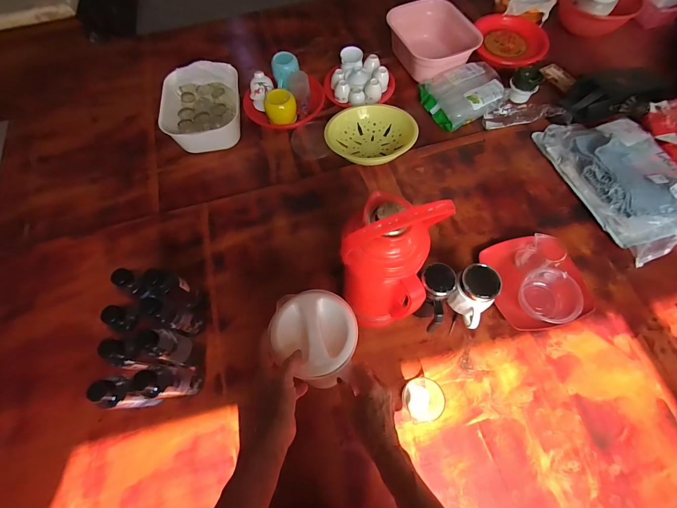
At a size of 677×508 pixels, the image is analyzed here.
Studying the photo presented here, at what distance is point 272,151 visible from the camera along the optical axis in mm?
925

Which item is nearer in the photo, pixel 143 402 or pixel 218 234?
pixel 143 402

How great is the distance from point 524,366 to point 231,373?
597 millimetres

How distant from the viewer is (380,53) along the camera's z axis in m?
1.128

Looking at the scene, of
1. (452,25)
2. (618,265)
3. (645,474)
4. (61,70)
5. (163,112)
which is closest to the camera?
(645,474)

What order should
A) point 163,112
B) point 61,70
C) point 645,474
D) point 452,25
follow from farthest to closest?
point 61,70, point 452,25, point 163,112, point 645,474

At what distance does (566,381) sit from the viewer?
24.10 inches

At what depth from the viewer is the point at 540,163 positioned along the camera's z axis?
2.737ft

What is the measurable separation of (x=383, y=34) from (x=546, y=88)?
60.4 centimetres

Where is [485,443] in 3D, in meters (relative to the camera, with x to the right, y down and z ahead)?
(0.274, 0.354, 0.574)

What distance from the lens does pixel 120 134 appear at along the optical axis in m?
0.966

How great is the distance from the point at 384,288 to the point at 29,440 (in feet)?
2.504

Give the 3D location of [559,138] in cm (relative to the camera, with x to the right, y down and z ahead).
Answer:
(58.6, -30.5, 81.6)

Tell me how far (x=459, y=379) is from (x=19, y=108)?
1567 mm

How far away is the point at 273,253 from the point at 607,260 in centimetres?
77.3

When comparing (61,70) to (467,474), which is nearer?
(467,474)

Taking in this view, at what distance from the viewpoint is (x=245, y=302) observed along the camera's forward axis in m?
0.698

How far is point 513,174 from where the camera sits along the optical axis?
82.6 centimetres

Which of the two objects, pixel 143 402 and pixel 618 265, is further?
pixel 618 265

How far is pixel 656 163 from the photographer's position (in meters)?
0.781

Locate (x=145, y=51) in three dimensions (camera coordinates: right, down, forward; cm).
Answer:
(-70.4, -73.9, 112.5)

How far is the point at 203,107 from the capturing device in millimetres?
945

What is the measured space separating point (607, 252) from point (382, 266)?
24.54 inches
